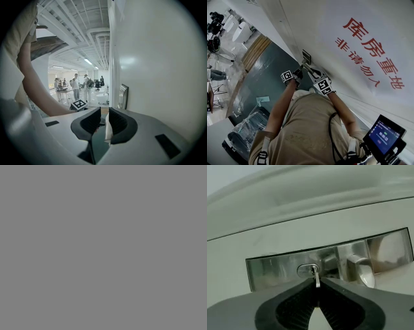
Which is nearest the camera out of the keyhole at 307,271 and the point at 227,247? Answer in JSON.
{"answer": "keyhole at 307,271"}
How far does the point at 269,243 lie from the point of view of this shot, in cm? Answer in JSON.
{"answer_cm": 19.0}
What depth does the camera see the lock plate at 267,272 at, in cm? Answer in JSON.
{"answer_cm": 19.3}
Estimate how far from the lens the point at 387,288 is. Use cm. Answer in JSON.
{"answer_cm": 16.6}
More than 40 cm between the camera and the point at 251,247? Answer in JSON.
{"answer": false}
